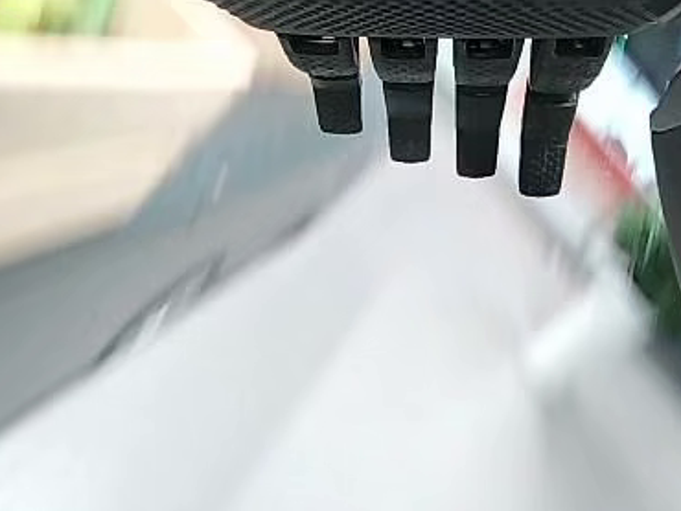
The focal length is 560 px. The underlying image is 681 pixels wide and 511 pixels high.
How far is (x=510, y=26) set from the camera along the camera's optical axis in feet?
0.266

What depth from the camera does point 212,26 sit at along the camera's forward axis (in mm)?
383

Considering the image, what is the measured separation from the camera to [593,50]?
103 millimetres

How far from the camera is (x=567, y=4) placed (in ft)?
0.228

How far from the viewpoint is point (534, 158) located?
0.150 meters

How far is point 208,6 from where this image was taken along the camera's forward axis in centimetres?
38.2

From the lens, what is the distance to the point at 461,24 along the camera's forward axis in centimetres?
8.3

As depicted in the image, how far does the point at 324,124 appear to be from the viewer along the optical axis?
160 millimetres

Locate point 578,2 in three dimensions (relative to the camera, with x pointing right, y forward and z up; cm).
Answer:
(3.2, 6.8, 3.4)

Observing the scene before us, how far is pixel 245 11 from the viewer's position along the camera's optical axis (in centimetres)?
8.1
